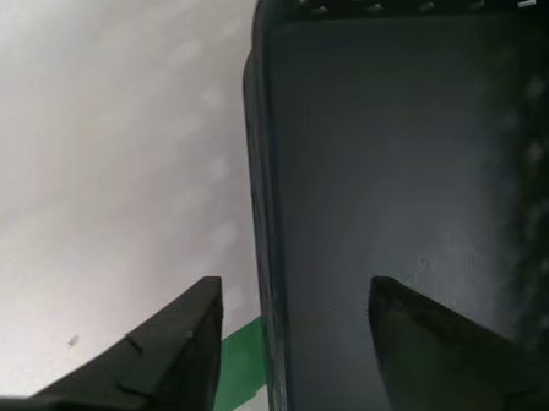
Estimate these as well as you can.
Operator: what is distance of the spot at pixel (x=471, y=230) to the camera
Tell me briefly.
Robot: 19.4 cm.
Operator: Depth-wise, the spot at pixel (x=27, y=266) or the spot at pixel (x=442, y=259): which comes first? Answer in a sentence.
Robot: Pretty sure it's the spot at pixel (x=27, y=266).
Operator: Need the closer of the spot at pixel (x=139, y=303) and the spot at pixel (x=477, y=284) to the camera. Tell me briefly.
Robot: the spot at pixel (x=139, y=303)
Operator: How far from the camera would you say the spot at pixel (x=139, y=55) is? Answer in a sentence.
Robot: The spot at pixel (x=139, y=55) sits about 16.3 cm away.
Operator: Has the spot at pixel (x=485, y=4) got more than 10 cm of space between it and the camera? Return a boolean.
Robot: True
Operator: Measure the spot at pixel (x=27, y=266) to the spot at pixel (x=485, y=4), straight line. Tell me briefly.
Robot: About 18.3 cm apart.
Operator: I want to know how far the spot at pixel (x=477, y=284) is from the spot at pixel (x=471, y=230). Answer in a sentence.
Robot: That's roughly 2.2 cm.
